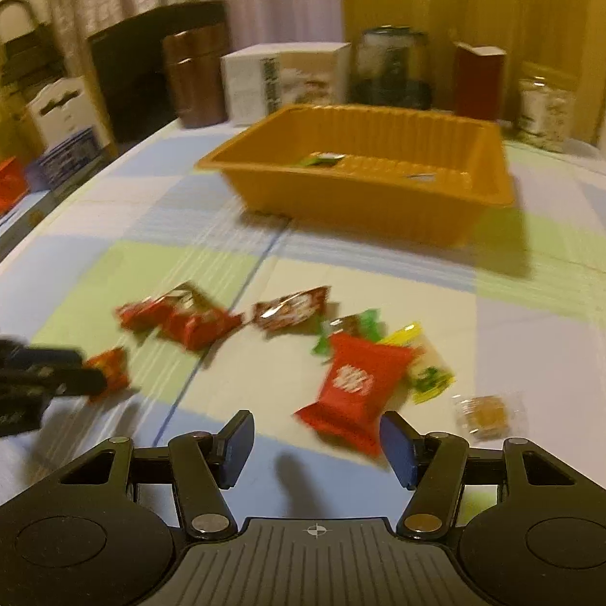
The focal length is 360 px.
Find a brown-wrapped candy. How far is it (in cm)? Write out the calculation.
Pixel: (291, 310)
Edge pixels: (251, 320), (326, 301)
Span in the image = sqrt((326 - 251)^2 + (320 - 301)^2) = 77 px
Physical span ≈ 5.0 cm
Depth = focal length * physical span / span in the image = 360 * 5.0 / 77 = 23.4 cm
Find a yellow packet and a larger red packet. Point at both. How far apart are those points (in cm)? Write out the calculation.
Yellow packet: pixel (428, 375), depth ≈ 19.4 cm
Larger red packet: pixel (364, 375), depth ≈ 18.1 cm
Offset across the image ≈ 3.8 cm
Depth offset = 19.4 - 18.1 = 1.3 cm
Total distance = sqrt(offset across the image^2 + depth offset^2) = sqrt(3.8^2 + 1.3^2) = 4.0 cm
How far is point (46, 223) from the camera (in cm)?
39.6
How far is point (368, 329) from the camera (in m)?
0.22
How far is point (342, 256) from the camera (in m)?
0.29
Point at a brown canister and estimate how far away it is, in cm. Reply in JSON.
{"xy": [191, 54], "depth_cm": 44.9}
